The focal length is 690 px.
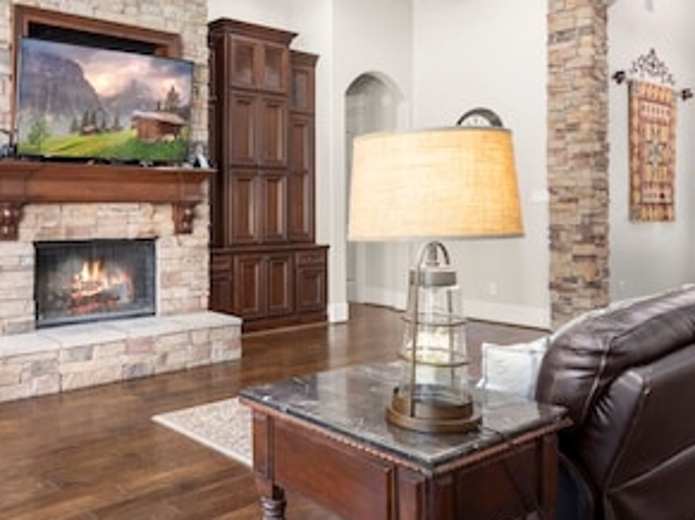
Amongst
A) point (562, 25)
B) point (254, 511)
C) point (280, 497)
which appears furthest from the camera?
point (562, 25)

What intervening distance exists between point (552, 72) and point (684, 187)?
2.84 metres

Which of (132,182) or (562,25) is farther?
(562,25)

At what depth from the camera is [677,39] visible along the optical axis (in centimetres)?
886

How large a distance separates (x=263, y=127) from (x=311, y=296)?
181 cm

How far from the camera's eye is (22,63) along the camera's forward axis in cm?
431

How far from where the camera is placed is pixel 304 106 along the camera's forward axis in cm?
714

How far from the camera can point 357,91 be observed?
28.8 feet

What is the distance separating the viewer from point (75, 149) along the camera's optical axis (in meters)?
4.67

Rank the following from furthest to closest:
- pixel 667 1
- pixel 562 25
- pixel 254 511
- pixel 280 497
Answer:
pixel 667 1 > pixel 562 25 > pixel 254 511 > pixel 280 497

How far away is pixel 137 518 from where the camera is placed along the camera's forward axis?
2.70m

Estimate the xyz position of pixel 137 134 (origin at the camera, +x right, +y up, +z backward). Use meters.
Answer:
(-1.61, 0.96, -5.00)

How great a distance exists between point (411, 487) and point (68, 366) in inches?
130

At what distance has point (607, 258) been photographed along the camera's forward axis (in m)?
7.24

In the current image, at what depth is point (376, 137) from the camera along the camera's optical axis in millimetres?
1861

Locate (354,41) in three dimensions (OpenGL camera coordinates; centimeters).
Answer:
(4, 241, -759)

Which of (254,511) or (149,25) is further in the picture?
(149,25)

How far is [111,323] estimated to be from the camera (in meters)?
5.10

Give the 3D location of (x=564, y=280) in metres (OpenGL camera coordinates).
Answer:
(1.99, -0.17, -7.16)

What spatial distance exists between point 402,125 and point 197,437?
18.1ft

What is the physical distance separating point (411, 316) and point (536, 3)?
630cm

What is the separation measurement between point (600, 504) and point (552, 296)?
4979 millimetres

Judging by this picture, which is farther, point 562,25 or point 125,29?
point 562,25
